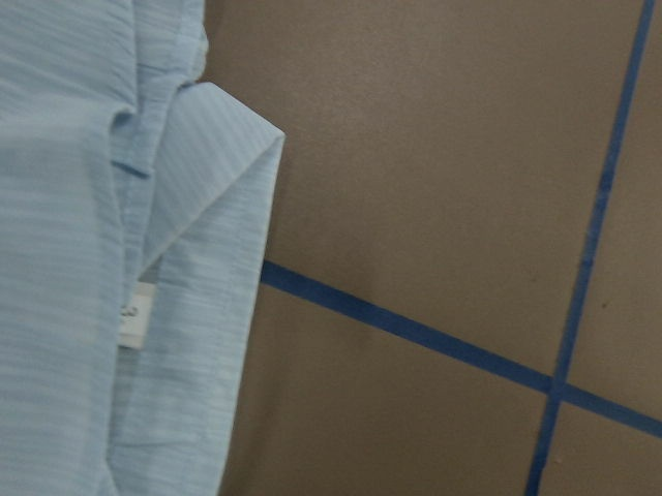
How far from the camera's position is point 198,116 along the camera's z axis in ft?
0.66

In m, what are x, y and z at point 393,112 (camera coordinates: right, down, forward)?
(0.031, -0.068, 0.241)

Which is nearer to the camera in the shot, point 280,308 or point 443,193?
point 280,308

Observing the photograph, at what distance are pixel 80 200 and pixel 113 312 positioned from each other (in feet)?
0.14

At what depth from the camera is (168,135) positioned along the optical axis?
195 millimetres

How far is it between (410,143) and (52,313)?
0.575ft

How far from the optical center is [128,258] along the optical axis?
18.4 cm

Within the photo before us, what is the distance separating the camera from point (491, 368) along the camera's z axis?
251 millimetres

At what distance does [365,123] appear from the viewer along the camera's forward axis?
0.23 metres

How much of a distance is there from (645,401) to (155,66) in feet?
1.08

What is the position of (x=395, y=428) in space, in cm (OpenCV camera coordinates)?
(3.0, 8.7, 22.8)

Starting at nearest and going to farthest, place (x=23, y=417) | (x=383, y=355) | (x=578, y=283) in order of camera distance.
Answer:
1. (x=23, y=417)
2. (x=383, y=355)
3. (x=578, y=283)

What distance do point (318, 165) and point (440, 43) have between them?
0.10m

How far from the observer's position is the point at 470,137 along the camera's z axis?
0.845ft

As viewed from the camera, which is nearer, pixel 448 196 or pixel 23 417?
pixel 23 417

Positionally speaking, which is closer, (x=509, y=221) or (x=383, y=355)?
(x=383, y=355)

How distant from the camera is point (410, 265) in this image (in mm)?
238

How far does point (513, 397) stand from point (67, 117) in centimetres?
24.6

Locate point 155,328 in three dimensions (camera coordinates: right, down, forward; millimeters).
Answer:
(-70, 32, 189)

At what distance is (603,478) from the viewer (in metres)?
0.27

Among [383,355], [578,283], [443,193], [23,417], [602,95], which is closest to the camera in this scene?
[23,417]

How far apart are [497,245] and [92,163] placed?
198 millimetres

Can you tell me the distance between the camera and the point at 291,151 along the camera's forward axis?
0.22m
